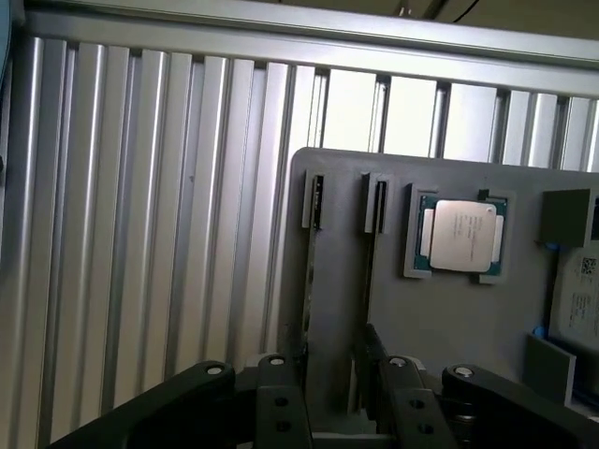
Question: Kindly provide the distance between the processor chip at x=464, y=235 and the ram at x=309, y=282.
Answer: roughly 9.7 cm

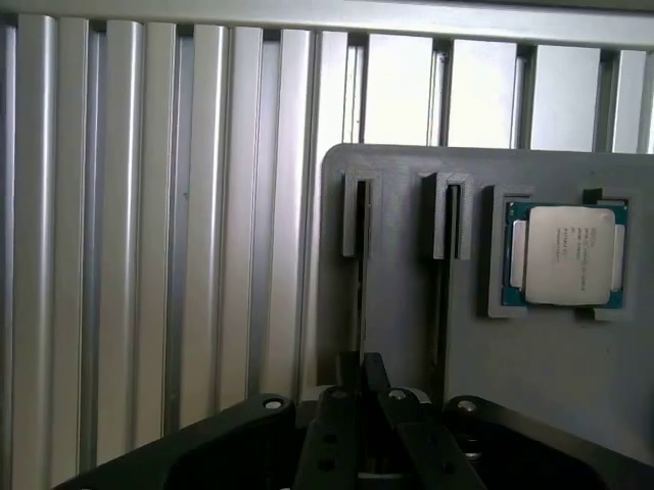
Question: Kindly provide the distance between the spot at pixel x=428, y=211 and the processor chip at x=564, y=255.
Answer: roughly 6.1 cm

